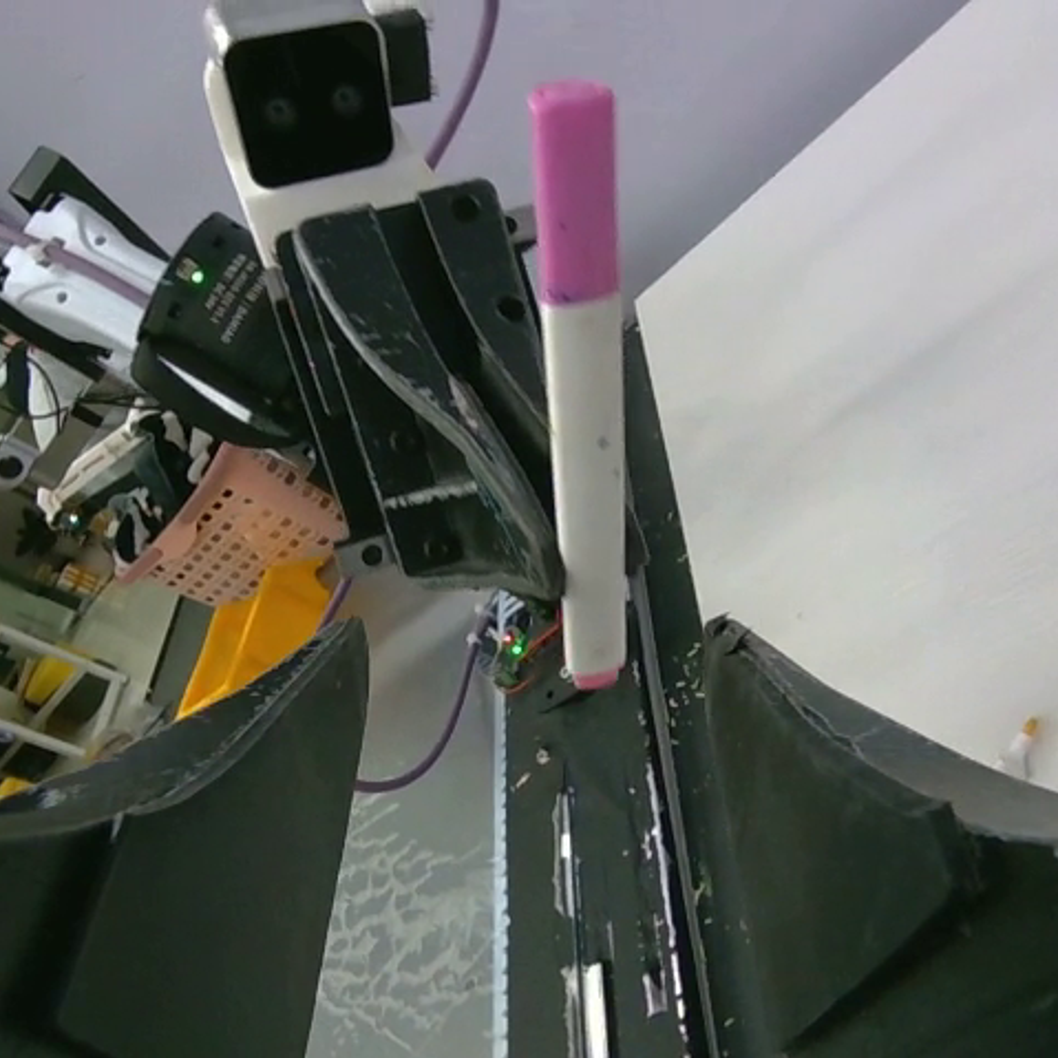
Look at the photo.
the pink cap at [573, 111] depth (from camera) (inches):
5
